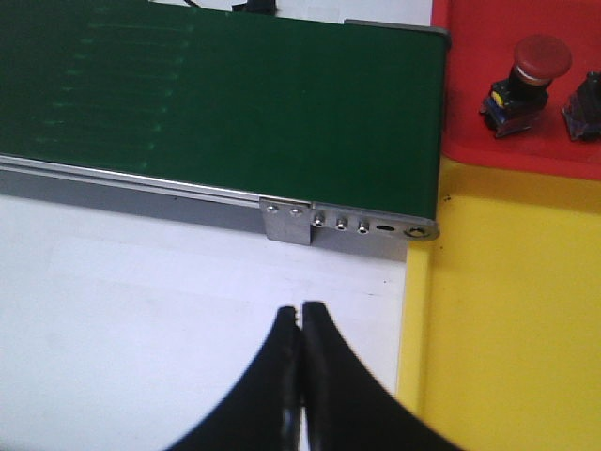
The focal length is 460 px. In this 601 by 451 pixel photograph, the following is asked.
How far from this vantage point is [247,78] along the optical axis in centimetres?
32.6

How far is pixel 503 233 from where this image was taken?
344mm

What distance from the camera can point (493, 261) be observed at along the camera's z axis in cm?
33.6

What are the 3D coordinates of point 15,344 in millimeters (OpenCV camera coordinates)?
(-197, 90, 326)

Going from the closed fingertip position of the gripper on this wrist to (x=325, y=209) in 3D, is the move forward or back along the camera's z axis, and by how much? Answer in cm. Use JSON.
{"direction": "forward", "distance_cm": 16.8}

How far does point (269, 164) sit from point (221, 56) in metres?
0.097

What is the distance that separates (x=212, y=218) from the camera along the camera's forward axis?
14.21 inches

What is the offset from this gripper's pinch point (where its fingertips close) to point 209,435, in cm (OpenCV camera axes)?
(-1.5, -0.2, -5.3)

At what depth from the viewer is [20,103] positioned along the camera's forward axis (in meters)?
0.323

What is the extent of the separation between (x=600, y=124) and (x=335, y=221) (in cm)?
22.3

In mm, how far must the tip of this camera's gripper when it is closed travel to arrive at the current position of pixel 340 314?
216

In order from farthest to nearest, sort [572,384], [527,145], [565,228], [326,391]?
[527,145]
[565,228]
[572,384]
[326,391]

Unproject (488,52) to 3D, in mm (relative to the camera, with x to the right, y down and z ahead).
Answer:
(170, -145, 415)

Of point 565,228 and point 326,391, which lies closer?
point 326,391

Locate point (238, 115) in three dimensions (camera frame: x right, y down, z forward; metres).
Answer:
(-0.040, -0.067, 0.313)

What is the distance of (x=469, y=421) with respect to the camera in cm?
29.4

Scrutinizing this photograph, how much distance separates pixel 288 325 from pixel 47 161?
26.6cm

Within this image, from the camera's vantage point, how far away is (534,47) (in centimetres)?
31.6

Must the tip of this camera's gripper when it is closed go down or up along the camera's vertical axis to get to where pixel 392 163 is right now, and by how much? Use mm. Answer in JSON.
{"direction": "up", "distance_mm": 64}

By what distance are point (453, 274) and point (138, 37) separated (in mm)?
288

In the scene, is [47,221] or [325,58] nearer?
[325,58]

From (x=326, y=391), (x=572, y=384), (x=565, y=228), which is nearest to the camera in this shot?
(x=326, y=391)

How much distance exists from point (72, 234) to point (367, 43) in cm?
26.4

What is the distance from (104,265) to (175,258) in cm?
5.2

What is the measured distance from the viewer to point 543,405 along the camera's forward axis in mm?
296

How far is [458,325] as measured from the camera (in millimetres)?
318
